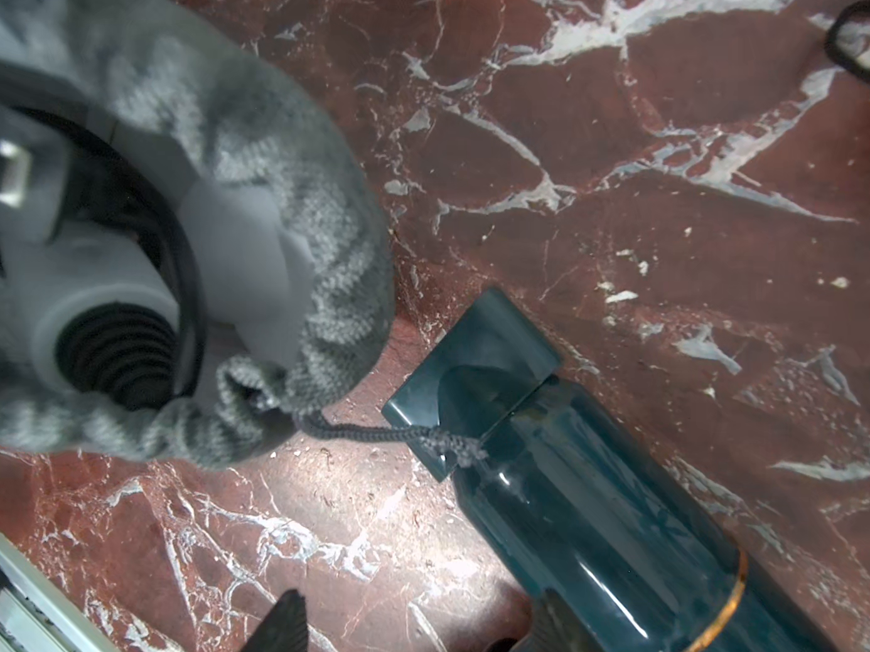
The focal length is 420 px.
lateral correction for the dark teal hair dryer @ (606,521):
right
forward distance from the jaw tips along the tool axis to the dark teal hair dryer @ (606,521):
0.037 m
